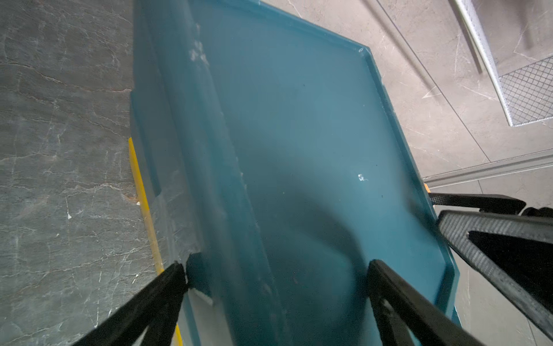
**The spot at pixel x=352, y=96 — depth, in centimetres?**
14.3

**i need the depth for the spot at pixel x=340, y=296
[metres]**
0.084

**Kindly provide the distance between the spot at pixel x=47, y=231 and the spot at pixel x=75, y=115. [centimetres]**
11.8

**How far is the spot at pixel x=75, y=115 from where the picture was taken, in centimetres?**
21.8

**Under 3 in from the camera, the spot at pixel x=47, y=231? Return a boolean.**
false

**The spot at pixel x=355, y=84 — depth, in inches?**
6.0

